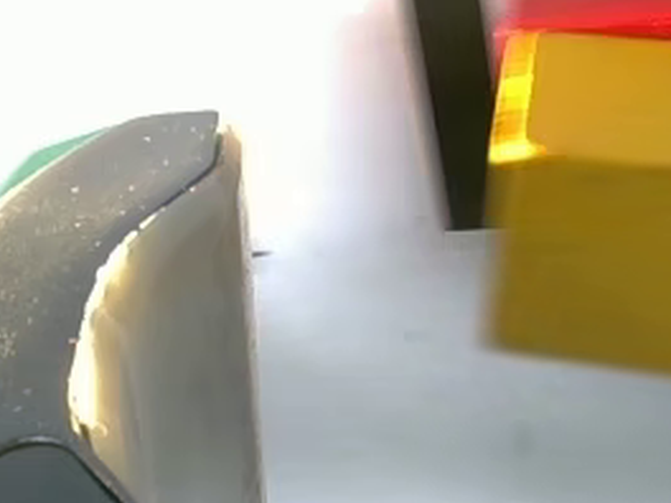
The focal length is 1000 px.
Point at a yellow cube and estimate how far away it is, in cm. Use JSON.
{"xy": [651, 163], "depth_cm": 14.3}
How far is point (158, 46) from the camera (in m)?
0.244
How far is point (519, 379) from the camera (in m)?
0.274
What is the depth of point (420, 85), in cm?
23.1
